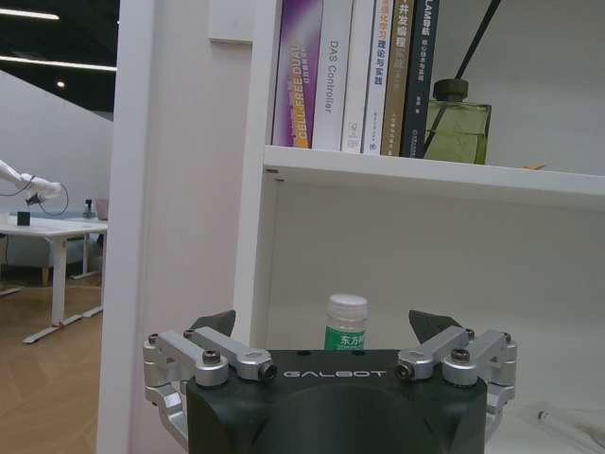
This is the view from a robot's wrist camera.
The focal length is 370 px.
Q1. What's the as-the-crow-flies distance from the spot at [30, 130] to the small bottle at [347, 323]? In centimeters, please.
A1. approx. 467.9 cm

Q2. Depth to the small bottle at [347, 323], please. In centimeters, please.
A2. approx. 36.7 cm

Q3. Range to the spot at [62, 222]? In centimeters, please.
A3. approx. 321.6 cm

Q4. How much farther from the camera is the spot at [30, 130] than the spot at [458, 246]? In centimeters, please.
A4. approx. 329.0 cm

